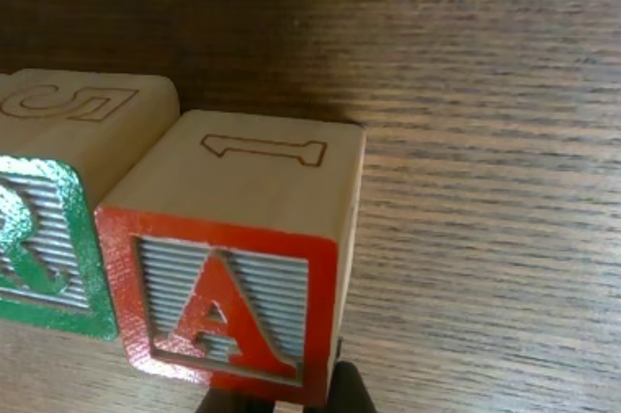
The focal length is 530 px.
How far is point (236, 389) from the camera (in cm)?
7.6
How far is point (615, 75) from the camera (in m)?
0.070
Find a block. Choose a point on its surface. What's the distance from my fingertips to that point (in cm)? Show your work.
Where the fingertips would meet: pixel (250, 398), depth ≈ 9.5 cm
Block: pixel (226, 219), depth ≈ 6.1 cm
Ahead = object depth - fingertip depth = 6.1 - 9.5 = -3.4 cm
Right of the fingertips ≈ -0.3 cm
Down from the fingertips ≈ -3.3 cm
Distance = √(ahead² + right² + down²) = √((-3.4)² + (-0.3)² + (-3.3)²) = 4.7 cm
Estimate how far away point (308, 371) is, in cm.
7.1
